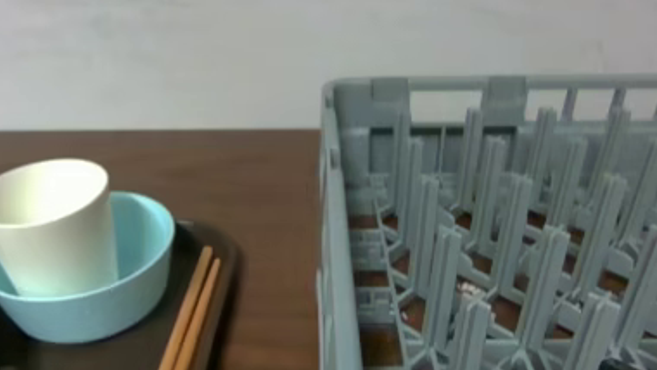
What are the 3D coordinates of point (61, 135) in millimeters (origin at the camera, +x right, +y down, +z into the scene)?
(-298, -55, 612)

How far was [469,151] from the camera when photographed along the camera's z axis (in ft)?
1.53

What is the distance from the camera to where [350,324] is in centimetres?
20.5

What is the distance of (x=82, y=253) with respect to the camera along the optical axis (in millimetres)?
306

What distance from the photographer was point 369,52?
1.924 ft

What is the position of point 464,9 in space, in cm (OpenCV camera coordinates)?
(13.3, -17.2, 56.6)

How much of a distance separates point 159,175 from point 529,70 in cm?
38.9

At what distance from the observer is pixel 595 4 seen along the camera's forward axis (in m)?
0.56

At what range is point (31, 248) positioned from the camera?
0.951 ft

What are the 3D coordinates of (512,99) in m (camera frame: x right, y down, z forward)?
(0.149, -0.069, 0.467)

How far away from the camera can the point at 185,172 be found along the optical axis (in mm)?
532

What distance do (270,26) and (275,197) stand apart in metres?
0.19

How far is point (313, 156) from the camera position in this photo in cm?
56.4

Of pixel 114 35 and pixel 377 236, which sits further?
pixel 114 35

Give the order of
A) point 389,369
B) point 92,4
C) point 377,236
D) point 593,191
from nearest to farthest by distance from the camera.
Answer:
1. point 389,369
2. point 377,236
3. point 593,191
4. point 92,4

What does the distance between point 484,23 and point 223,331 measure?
405 millimetres

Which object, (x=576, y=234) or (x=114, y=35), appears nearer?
(x=576, y=234)

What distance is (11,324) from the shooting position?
0.34 m

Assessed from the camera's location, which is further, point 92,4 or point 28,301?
point 92,4

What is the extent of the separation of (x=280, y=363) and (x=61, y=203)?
168 mm

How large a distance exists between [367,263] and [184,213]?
0.17m

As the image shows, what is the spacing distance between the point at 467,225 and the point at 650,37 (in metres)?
0.30

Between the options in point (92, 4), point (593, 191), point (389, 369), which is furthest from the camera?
point (92, 4)
